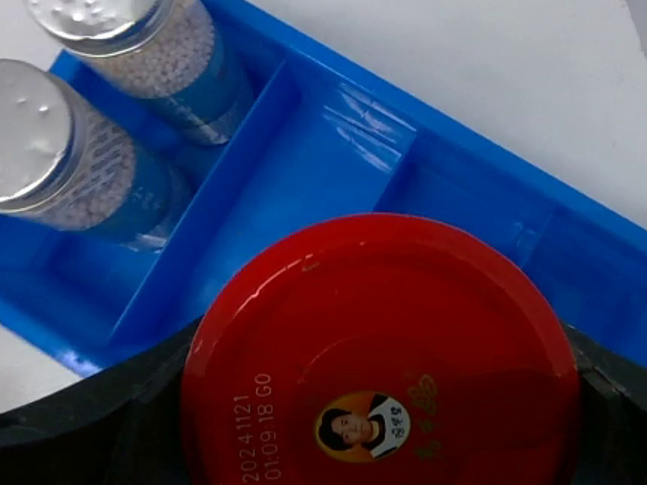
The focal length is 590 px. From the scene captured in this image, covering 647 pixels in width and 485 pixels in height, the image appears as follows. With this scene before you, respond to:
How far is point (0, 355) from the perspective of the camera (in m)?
0.383

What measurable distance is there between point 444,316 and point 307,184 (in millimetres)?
282

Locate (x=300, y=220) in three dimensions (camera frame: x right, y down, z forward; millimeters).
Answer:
(-14, -13, 367)

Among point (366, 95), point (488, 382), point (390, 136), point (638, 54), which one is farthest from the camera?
point (638, 54)

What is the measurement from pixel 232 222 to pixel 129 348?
94mm

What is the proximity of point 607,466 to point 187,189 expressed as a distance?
0.316 meters

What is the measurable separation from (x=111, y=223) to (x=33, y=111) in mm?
76

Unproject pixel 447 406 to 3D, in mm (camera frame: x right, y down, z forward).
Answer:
(20, 26, 92)

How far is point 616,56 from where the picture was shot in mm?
359

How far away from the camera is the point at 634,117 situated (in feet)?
1.163

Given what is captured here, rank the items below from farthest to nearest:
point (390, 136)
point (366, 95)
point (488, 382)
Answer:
point (390, 136) > point (366, 95) > point (488, 382)

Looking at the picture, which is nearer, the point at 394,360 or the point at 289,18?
the point at 394,360

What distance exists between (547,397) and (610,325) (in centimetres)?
28.6

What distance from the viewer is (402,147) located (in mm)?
343

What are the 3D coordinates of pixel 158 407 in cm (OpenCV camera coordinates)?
(-2.6, 2.6, 9.7)

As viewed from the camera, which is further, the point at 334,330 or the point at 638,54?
the point at 638,54

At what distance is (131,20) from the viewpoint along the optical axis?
0.755 feet

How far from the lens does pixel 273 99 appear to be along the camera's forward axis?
333mm

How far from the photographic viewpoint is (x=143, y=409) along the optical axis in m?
0.092

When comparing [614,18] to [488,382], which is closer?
[488,382]

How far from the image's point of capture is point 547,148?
35.8cm

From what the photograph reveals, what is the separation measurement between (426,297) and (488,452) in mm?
27

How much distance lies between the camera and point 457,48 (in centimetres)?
37.1
